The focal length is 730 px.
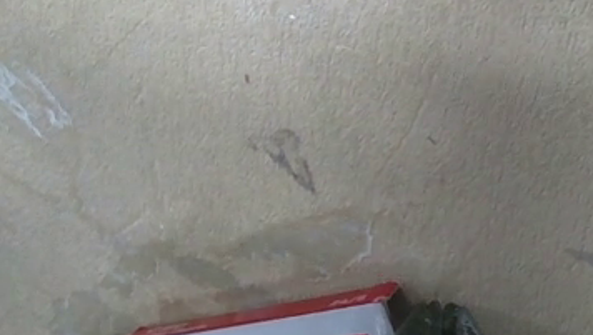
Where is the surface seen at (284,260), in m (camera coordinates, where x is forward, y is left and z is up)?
(0.161, 0.002, -0.020)

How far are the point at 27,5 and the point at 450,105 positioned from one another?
9.5 cm

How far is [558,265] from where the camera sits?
134mm

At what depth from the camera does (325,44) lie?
0.475 feet

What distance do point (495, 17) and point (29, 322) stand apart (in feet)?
0.46

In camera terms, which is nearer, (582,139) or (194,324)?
(582,139)

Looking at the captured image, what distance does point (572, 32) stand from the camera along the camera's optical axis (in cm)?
12.3

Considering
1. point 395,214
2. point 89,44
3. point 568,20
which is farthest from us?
point 89,44

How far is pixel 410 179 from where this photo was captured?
0.14 m

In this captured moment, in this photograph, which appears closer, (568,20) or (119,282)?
(568,20)

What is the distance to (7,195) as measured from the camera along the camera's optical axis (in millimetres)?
190

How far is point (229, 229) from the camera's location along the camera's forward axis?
0.17m

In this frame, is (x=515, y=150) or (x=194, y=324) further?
(x=194, y=324)

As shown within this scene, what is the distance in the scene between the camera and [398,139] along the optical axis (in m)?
0.14

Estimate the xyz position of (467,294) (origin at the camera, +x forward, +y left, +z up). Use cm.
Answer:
(14.4, -3.5, -2.6)

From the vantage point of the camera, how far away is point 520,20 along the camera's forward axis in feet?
0.42

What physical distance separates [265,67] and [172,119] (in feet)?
0.08

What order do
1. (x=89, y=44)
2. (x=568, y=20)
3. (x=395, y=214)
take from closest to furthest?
(x=568, y=20)
(x=395, y=214)
(x=89, y=44)

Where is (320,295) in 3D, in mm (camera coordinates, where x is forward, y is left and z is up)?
(159, -6, -28)

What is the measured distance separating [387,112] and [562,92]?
0.112ft

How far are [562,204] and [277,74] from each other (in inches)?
2.44

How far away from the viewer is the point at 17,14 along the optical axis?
0.573ft

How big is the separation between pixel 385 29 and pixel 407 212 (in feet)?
0.12
